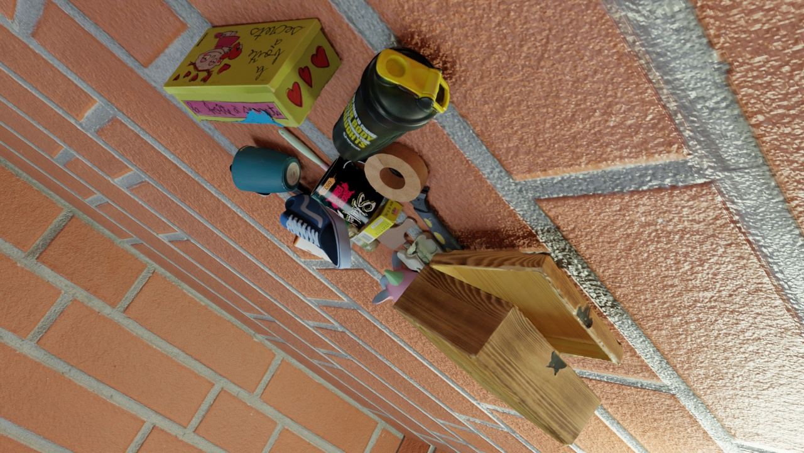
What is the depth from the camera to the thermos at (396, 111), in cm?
72.1
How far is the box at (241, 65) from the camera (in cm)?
76.2
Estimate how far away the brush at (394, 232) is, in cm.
108.4
